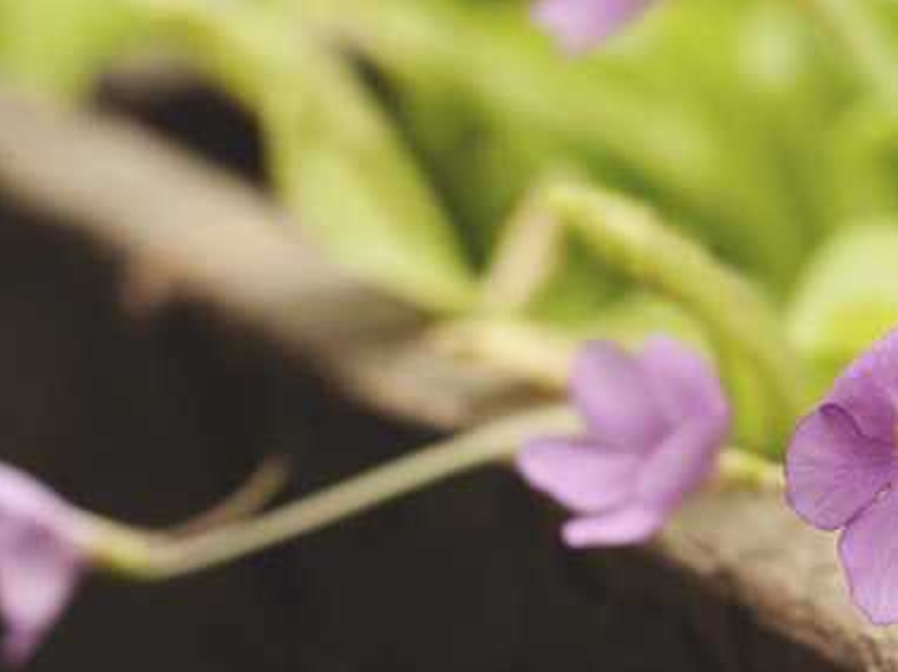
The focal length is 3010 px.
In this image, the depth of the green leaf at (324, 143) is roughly 40.2 cm.
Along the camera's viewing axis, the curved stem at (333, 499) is 32.9 cm out.
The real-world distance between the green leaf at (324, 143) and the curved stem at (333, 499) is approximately 8.4 cm.
